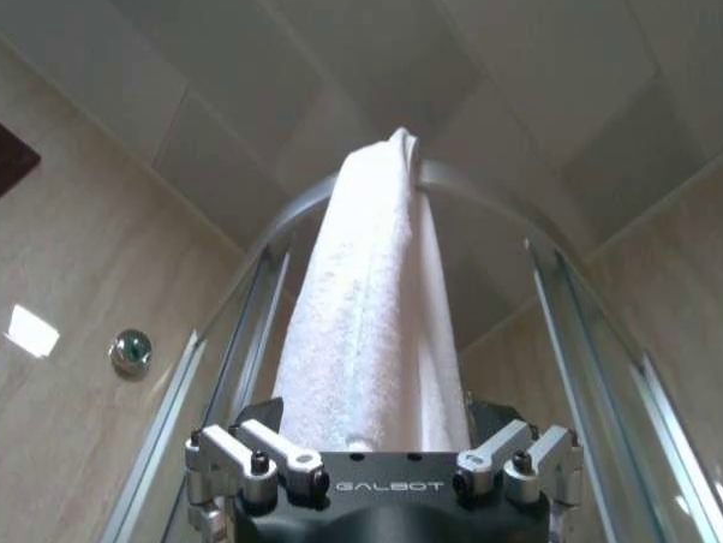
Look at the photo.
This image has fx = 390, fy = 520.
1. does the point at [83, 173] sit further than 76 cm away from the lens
Yep.
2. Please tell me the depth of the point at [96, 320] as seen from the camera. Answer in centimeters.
95.5
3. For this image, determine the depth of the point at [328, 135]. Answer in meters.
1.141
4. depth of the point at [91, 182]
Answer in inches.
43.5
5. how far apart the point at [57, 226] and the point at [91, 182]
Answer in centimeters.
15.7
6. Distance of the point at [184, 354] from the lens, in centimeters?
105.0
